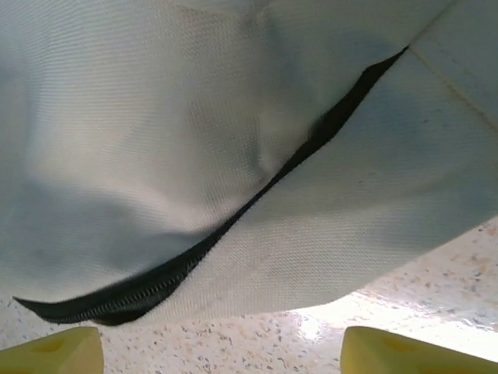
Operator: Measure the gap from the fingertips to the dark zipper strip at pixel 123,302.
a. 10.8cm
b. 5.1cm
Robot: b
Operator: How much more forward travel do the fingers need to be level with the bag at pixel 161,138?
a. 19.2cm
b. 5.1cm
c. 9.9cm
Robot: b
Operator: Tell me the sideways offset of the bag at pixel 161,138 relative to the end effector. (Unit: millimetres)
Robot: Left by 19mm.
